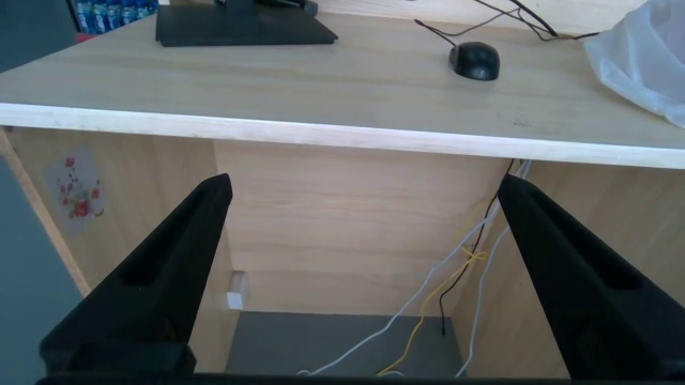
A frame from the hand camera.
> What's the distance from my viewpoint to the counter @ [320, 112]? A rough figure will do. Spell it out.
Twenty-nine centimetres.
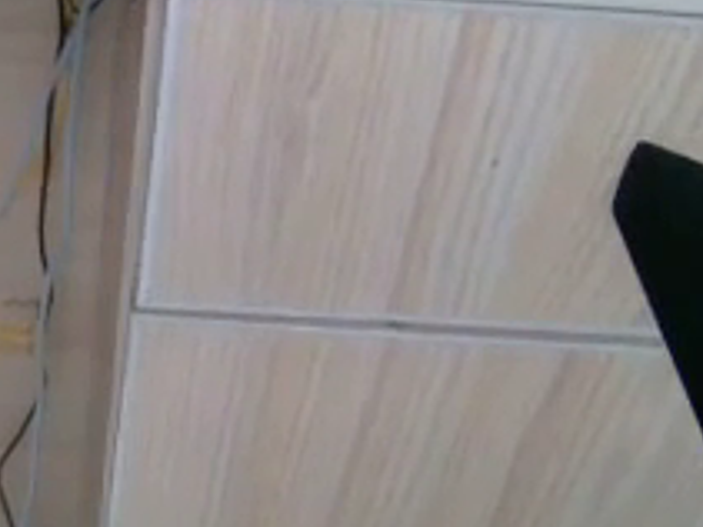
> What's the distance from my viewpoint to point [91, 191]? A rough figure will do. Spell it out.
Eighty-nine centimetres.
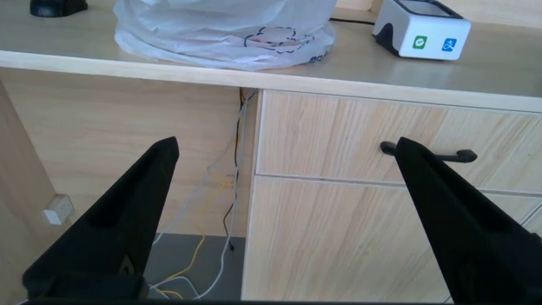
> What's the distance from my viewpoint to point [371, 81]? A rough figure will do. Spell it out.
Thirty-three centimetres.
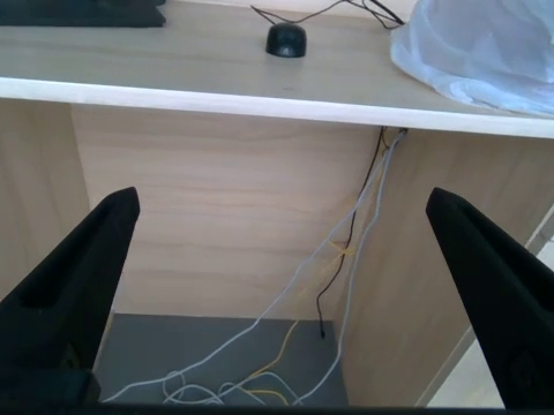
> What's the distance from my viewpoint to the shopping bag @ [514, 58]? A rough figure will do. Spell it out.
Thirty-five centimetres.
